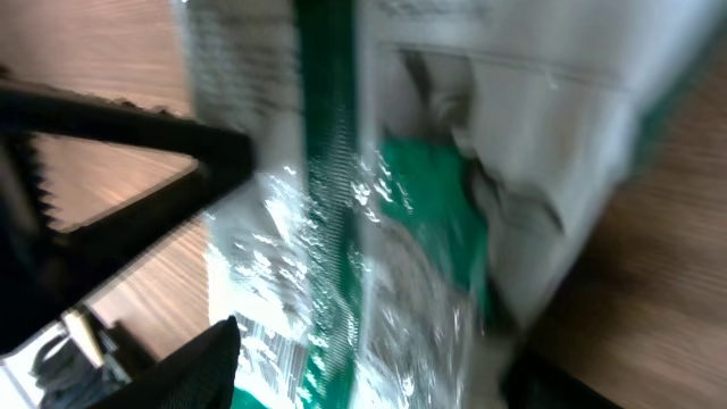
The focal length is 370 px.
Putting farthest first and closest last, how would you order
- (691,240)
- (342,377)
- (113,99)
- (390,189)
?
(113,99), (342,377), (390,189), (691,240)

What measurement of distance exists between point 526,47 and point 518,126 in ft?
0.045

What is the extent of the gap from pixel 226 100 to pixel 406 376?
0.342 feet

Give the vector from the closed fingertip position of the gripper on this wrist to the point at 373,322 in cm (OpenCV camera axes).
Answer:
(0.4, -0.1, 1.1)

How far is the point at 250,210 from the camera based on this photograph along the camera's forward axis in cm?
13.4

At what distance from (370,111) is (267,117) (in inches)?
1.64

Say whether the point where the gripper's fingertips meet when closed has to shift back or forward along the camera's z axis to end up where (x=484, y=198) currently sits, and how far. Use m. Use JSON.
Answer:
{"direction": "back", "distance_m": 0.020}

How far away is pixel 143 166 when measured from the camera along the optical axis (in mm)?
203

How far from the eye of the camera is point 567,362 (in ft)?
0.280

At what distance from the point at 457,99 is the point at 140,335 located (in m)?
0.441

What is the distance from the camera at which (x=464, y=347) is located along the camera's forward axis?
0.288 feet

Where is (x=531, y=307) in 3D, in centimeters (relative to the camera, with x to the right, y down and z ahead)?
(3.7, 2.3, 8.0)

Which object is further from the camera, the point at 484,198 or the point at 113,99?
the point at 113,99

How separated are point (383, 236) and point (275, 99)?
0.051 metres

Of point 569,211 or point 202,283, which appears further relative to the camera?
point 202,283

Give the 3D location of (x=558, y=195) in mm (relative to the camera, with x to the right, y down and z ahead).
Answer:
(37, -1, 69)

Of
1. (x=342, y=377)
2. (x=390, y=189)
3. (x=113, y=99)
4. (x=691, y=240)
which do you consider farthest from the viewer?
(x=113, y=99)

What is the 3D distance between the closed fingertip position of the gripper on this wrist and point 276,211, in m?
0.052

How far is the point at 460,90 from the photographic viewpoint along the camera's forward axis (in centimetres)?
7.2

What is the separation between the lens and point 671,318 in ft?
0.223

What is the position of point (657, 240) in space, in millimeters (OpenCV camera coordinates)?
(53, 7, 65)

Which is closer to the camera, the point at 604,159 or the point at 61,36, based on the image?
the point at 604,159

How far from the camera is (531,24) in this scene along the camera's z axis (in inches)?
2.43

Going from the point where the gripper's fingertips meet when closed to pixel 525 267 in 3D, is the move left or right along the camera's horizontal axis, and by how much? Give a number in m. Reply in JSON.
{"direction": "right", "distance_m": 0.035}

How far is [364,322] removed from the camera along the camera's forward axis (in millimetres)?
108

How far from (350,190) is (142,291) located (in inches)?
11.56

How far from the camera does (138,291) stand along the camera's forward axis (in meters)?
0.322
